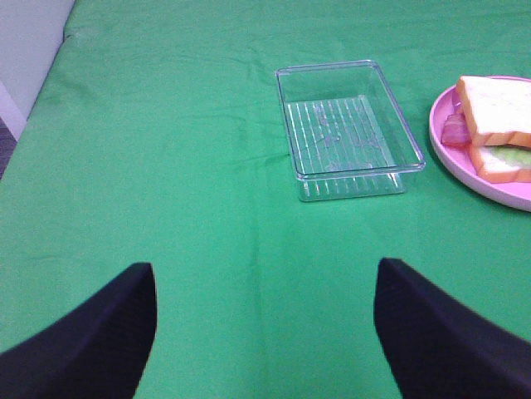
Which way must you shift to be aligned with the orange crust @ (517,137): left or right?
Right, as far as I can tell.

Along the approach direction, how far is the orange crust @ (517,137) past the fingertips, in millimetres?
Roughly 319 mm.

